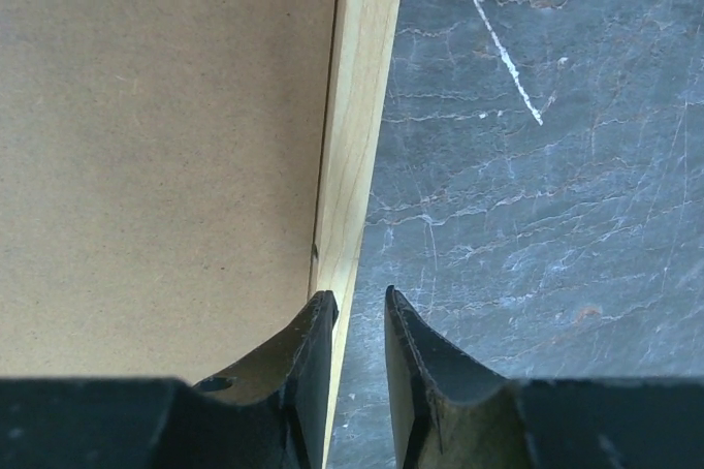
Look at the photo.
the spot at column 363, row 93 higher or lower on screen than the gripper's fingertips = higher
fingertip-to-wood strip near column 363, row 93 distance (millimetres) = 65
